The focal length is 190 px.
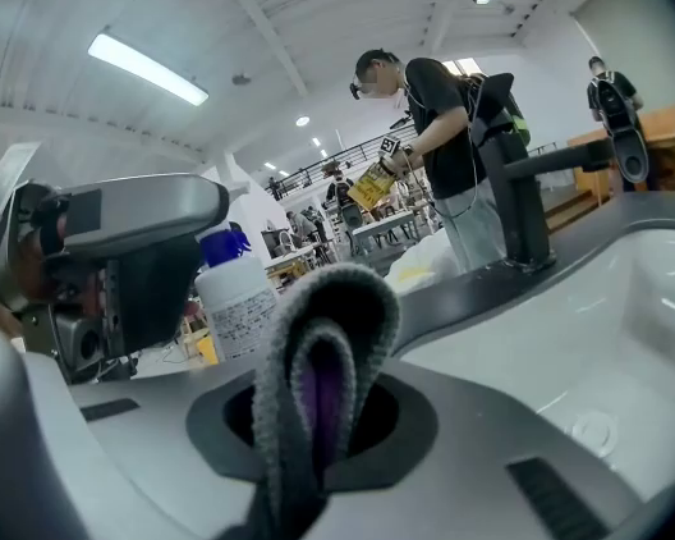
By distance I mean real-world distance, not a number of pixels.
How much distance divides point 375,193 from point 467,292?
0.90 m

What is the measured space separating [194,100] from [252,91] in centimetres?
87.5

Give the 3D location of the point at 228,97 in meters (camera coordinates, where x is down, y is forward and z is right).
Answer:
(-2.110, 1.611, -1.304)

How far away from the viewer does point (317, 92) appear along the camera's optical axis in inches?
78.22

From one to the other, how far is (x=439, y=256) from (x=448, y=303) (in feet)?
4.25

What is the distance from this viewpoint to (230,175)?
2.40 m

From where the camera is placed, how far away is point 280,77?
5.409ft

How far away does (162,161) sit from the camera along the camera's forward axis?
79.30 inches

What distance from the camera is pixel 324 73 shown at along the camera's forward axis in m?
1.83

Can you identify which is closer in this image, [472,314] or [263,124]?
[472,314]

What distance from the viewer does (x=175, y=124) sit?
1545 mm

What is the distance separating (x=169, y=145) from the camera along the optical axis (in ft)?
5.79

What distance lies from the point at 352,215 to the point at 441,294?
3070mm

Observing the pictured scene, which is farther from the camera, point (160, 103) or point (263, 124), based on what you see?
point (263, 124)

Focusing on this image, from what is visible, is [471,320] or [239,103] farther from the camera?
[239,103]

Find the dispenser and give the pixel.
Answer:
[238, 303]

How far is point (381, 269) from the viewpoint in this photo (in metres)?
2.58

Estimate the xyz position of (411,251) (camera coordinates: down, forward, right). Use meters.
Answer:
(-0.189, 2.001, 0.782)

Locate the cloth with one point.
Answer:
[318,360]
